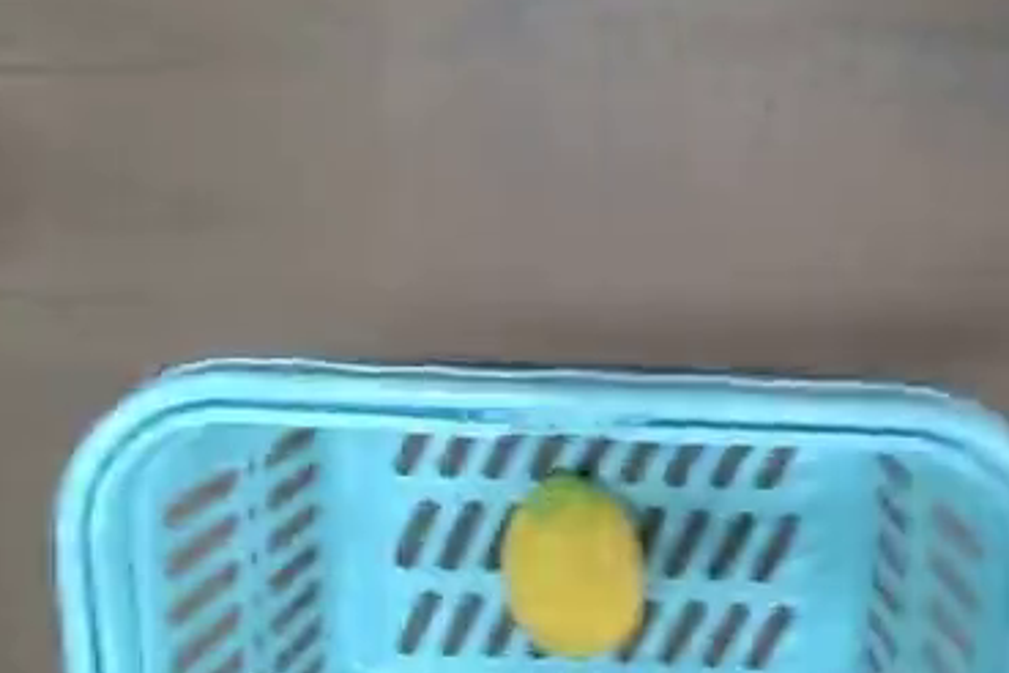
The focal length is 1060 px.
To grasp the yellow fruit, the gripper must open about 64 millimetres.
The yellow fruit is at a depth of 464 millimetres.
